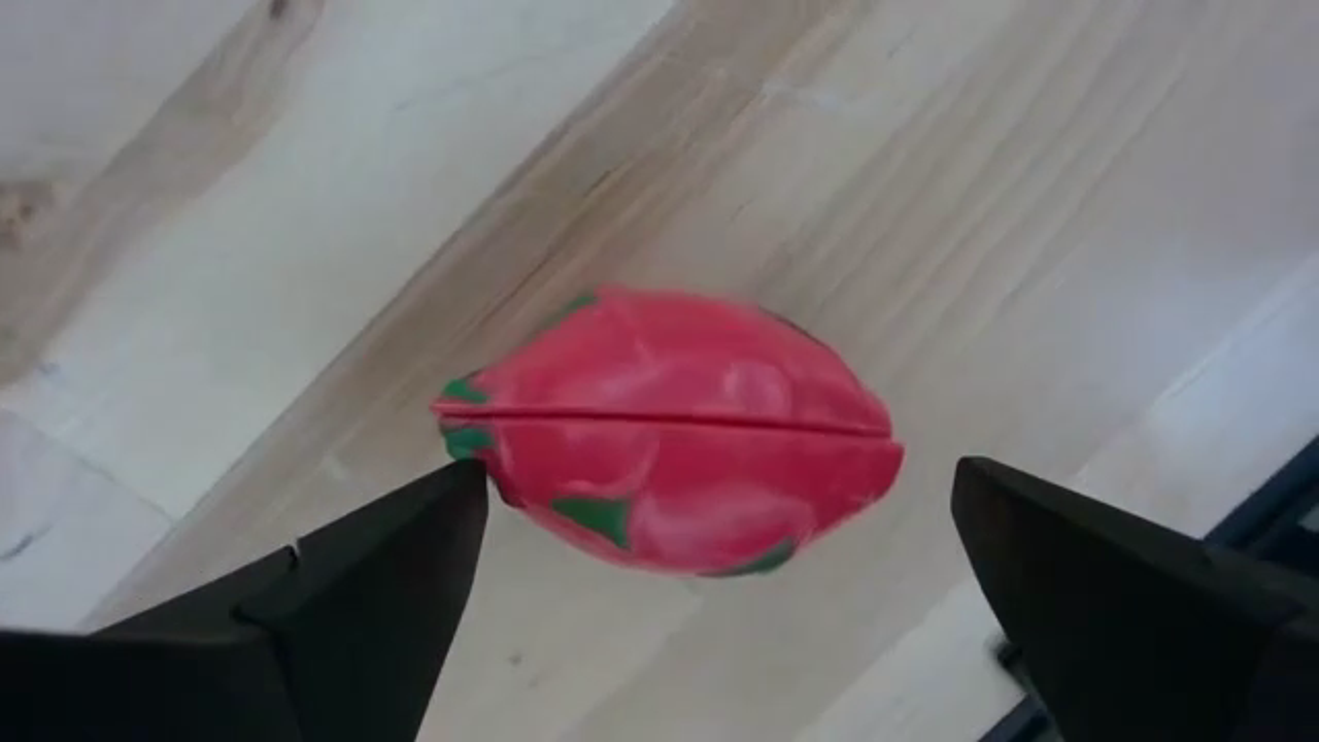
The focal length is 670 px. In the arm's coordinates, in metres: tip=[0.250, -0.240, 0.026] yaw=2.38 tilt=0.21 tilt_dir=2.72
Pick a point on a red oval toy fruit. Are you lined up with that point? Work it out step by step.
Red oval toy fruit: at (633, 454)
Where the gripper would land: (683, 427)
Error right in the picture ≈ -0.017 m
Error up in the picture ≈ 0.013 m, after correcting for the viewing angle (in raw pixels, the point is below the landing spot)
Picture right, in the arm's axes = (cos(yaw), sin(yaw)) = (cos(2.38), sin(2.38)) = (-0.724, 0.690)
Picture up, in the arm's axes = (-sin(yaw), cos(yaw)) = (-0.690, -0.724)
Move = error right × picture right + error up × picture up = -0.017 × (-0.724, 0.690) + 0.013 × (-0.690, -0.724) = (0.003, -0.021) m
Target = tip + move = (0.250, -0.240) + (0.003, -0.021) = (0.253, -0.261) m
Length of the move = √(0.003² + (-0.021)²) = 0.021 m
Lined up (within 0.02 m)? 0.021 ≥ 0.02, so no
